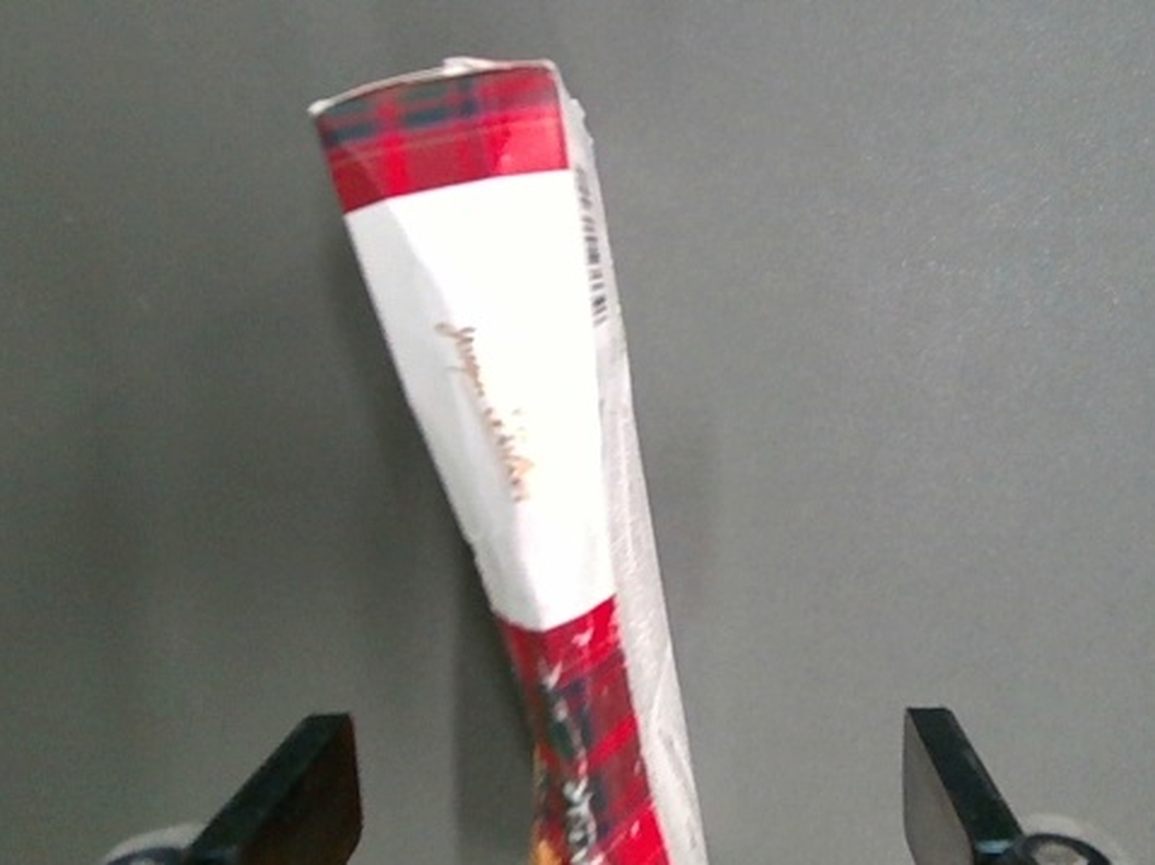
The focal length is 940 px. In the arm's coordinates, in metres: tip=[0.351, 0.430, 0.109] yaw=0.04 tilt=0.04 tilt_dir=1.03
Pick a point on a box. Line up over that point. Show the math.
Box: pixel (529, 528)
Going straight down, the gripper lands at: (623, 711)
Offset right in the picture ≈ -0.015 m
Offset up in the picture ≈ 0.035 m
Picture right, in the arm's axes = (cos(yaw), sin(yaw)) = (cos(0.04), sin(0.04)) = (0.999, 0.040)
Picture up, in the arm's axes = (-sin(yaw), cos(yaw)) = (-0.040, 0.999)
Move = offset right × picture right + offset up × picture up = -0.015 × (0.999, 0.040) + 0.035 × (-0.040, 0.999) = (-0.016, 0.034) m
New position = tip + move = (0.351, 0.430) + (-0.016, 0.034) = (0.335, 0.464) m
Length of the move = √((-0.016)² + 0.034²) = 0.038 m
Lined up to begin with (within 0.02 m)? 0.038 ≥ 0.02, so no
